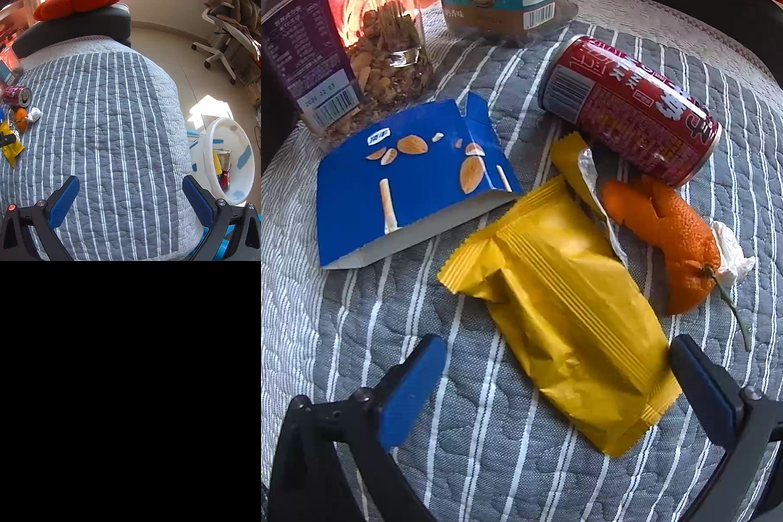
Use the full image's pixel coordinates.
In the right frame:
To pick up the yellow wrapper at pixel 569,310, how wide is it across?
6.1 cm
Give me the range from the camera to the red can at pixel 629,111.
10.1 cm
Okay, the blue snack box at pixel 403,181 versus the white tissue at pixel 733,250: which one's closer to the camera?
the blue snack box
